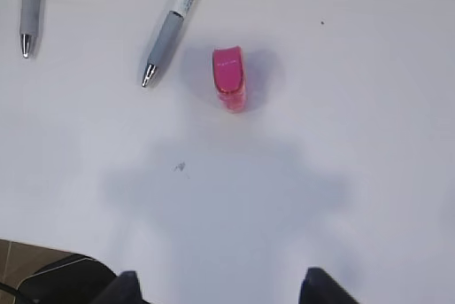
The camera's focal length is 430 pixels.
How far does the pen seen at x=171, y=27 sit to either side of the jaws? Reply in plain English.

Roughly 2.7 cm to the left for the pen seen at x=171, y=27.

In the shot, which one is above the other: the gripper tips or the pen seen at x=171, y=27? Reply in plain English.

In the shot, the pen seen at x=171, y=27 is above the gripper tips.

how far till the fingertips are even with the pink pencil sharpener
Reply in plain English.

The pink pencil sharpener is 18.4 cm ahead.

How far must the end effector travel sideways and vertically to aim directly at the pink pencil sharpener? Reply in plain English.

1.1 cm to the right and 3.4 cm up.

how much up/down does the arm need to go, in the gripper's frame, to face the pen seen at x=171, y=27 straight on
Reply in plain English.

I'd say 5.0 cm up.

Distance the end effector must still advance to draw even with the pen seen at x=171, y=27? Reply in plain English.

22.6 cm along the approach axis.

